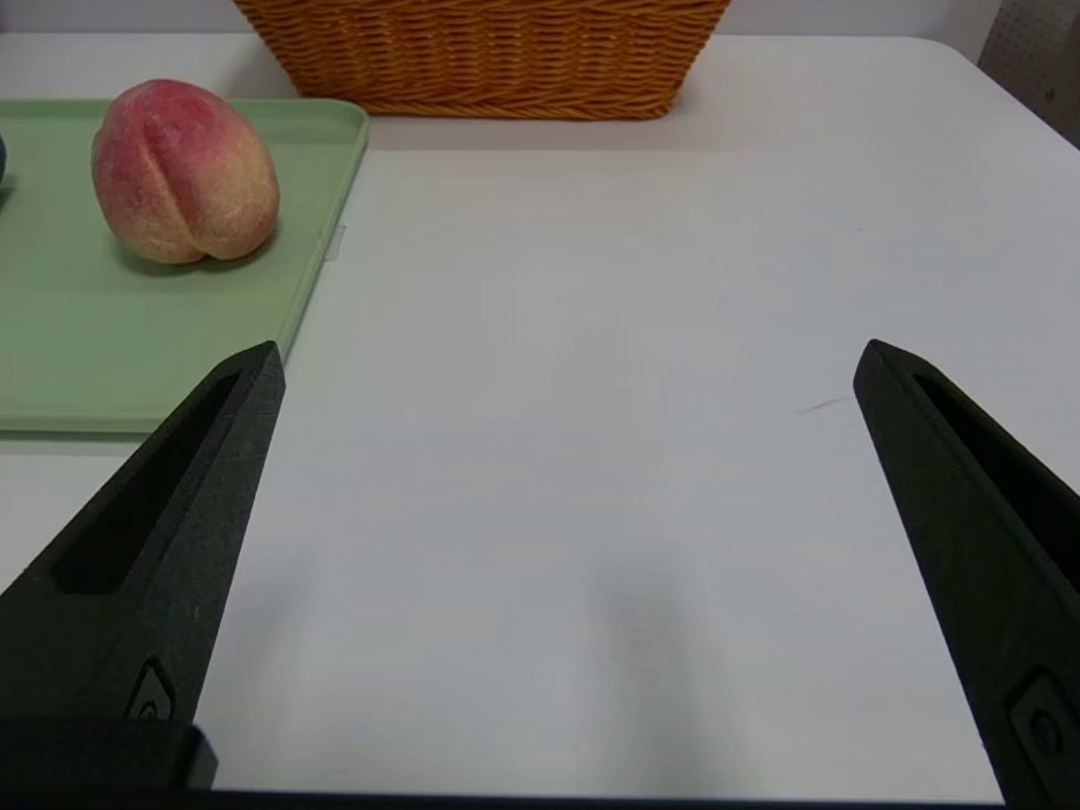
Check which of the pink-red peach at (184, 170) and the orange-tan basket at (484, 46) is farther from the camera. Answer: the orange-tan basket
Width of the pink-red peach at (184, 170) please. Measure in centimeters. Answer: about 6.9 cm
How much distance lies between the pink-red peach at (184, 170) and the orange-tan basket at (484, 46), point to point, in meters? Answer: about 0.199 m
